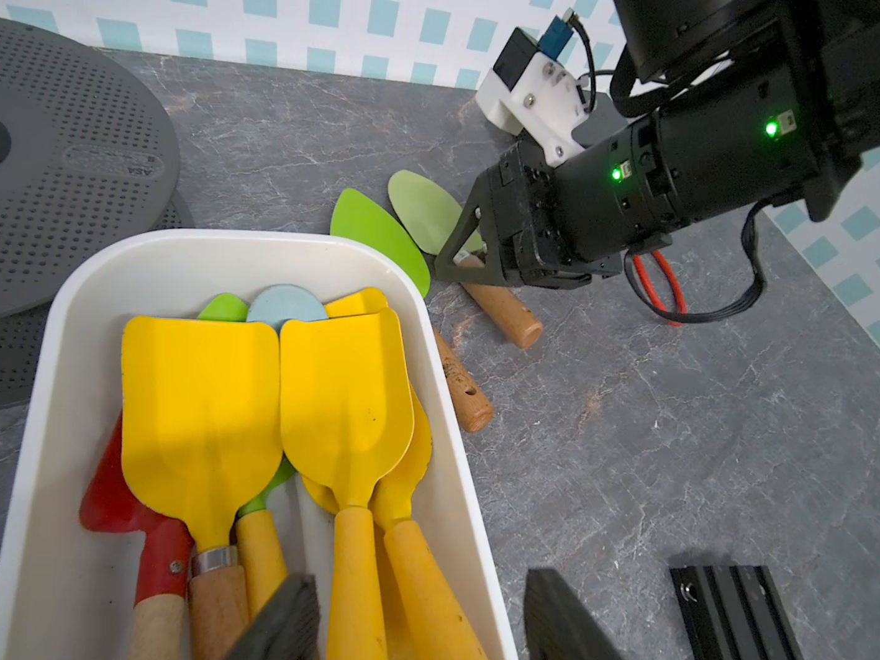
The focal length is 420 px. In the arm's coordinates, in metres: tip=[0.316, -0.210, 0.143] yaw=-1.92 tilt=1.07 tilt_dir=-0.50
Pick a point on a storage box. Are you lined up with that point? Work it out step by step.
Storage box: at (59, 616)
Where the gripper would land if lowered straight down: (358, 618)
Gap right in the picture ≈ -0.102 m
Gap up in the picture ≈ -0.001 m
Picture right, in the arm's axes = (cos(yaw), sin(yaw)) = (cos(-1.92), sin(-1.92)) = (-0.342, -0.940)
Picture up, in the arm's axes = (-sin(yaw), cos(yaw)) = (0.940, -0.342)
Move = gap right × picture right + gap up × picture up = -0.102 × (-0.342, -0.940) + (-0.001) × (0.940, -0.342) = (0.034, 0.096) m
Goal = tip + move = (0.316, -0.210) + (0.034, 0.096) = (0.350, -0.114) m
Length of the move = √(0.034² + 0.096²) = 0.102 m
Lined up (within 0.02 m)? 0.102 ≥ 0.02, so no
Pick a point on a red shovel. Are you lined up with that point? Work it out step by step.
Red shovel: at (113, 510)
Where the gripper would land if lowered straight down: (358, 618)
Gap right in the picture ≈ -0.101 m
Gap up in the picture ≈ 0.035 m
Picture right, in the arm's axes = (cos(yaw), sin(yaw)) = (cos(-1.92), sin(-1.92)) = (-0.342, -0.940)
Picture up, in the arm's axes = (-sin(yaw), cos(yaw)) = (0.940, -0.342)
Move = gap right × picture right + gap up × picture up = -0.101 × (-0.342, -0.940) + 0.035 × (0.940, -0.342) = (0.067, 0.083) m
Goal = tip + move = (0.316, -0.210) + (0.067, 0.083) = (0.383, -0.127) m
Length of the move = √(0.067² + 0.083²) = 0.107 m
Lined up (within 0.02 m)? 0.107 ≥ 0.02, so no
